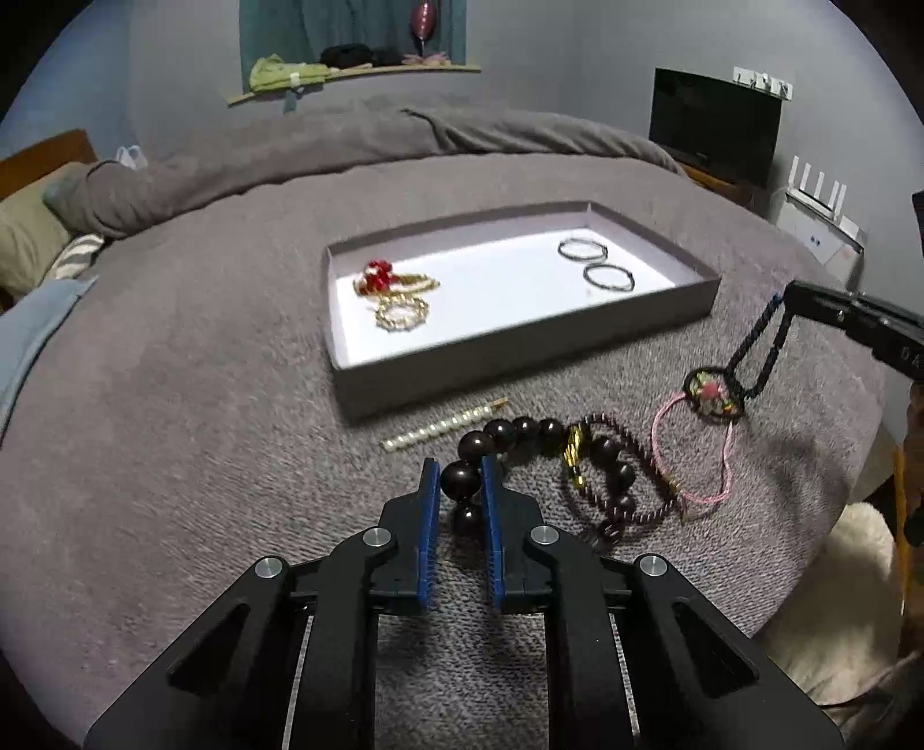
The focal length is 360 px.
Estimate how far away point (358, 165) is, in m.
0.659
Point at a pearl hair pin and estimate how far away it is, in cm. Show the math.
Position in the image: (441, 427)
Endpoints: (383, 449), (507, 404)
Size in the image = √((507 - 383)² + (449 - 404)²) = 132 px
Actual size ≈ 6.8 cm
Distance = focal length · actual size / size in the image = 360 · 6.8 / 132 = 18.5 cm
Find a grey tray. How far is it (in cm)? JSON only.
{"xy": [520, 345], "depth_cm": 18.8}
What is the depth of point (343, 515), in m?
0.140
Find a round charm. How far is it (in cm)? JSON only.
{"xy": [713, 396], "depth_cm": 17.9}
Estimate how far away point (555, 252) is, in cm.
32.3
